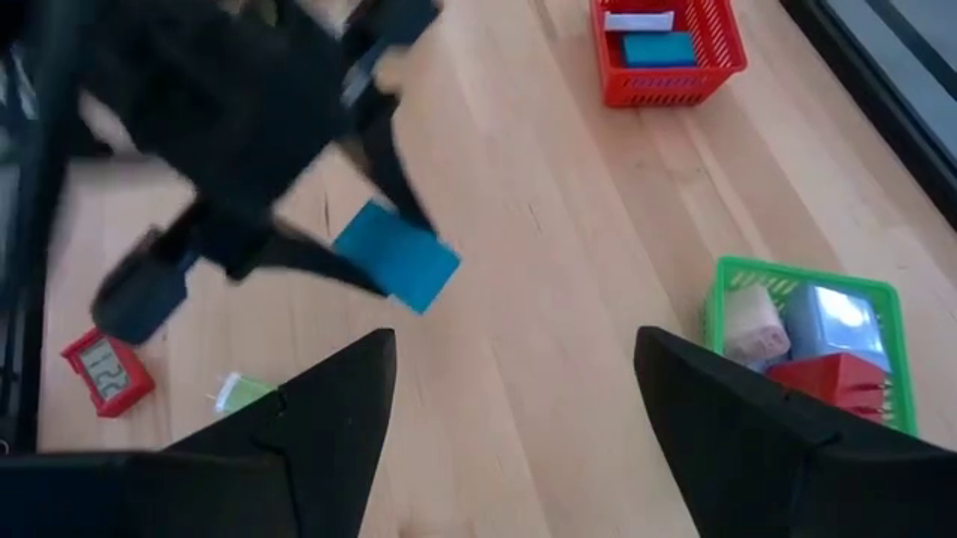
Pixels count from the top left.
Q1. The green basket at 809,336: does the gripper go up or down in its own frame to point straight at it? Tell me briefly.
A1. Move down.

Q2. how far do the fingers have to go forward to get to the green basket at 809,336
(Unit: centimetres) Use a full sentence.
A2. Only counting the approach direction, the green basket at 809,336 is forward of the fingertip plane by 17cm.

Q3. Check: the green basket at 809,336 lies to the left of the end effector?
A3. Nope

